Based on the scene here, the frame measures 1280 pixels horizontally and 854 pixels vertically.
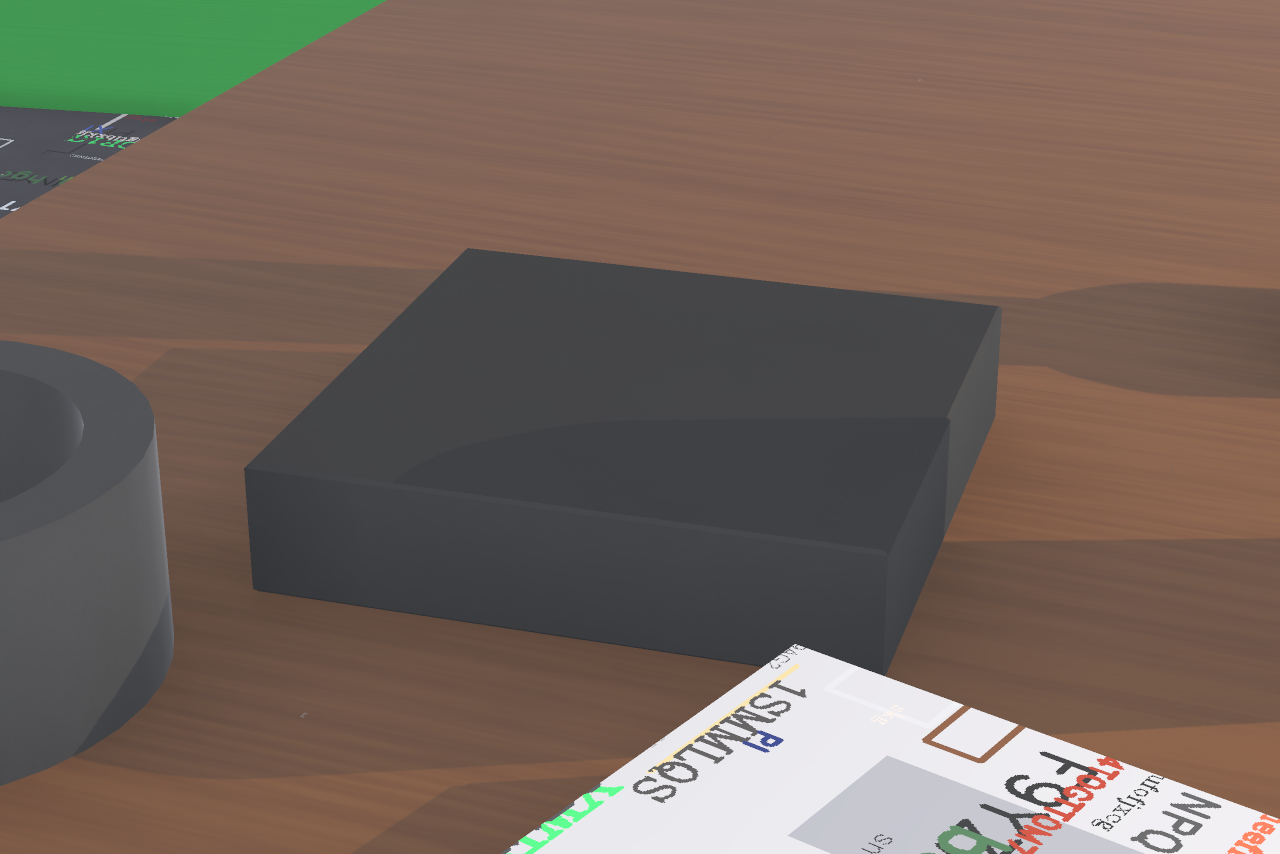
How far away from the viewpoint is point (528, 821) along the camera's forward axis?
45.2 centimetres

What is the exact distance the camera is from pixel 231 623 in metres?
0.517

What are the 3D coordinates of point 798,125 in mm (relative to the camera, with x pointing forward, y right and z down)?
(805, 50, -95)

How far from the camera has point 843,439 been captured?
52.6cm

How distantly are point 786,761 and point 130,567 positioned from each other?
133 millimetres

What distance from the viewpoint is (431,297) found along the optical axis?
0.597 metres

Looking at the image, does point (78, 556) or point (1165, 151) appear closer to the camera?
point (78, 556)

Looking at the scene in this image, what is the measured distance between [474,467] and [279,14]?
2899 mm

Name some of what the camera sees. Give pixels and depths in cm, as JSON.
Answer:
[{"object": "box", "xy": [636, 459], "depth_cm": 51.8}]

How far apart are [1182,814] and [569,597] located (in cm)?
14.3

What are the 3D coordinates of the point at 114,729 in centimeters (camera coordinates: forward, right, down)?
(47.9, -9.8, 5.7)

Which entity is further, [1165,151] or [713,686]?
[1165,151]

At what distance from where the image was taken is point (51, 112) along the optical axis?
135.38 inches

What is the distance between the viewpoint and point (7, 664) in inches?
17.90

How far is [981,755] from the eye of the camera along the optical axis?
1.390 ft

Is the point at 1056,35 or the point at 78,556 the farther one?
the point at 1056,35

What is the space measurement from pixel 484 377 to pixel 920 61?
0.356 m

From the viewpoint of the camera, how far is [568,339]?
574mm
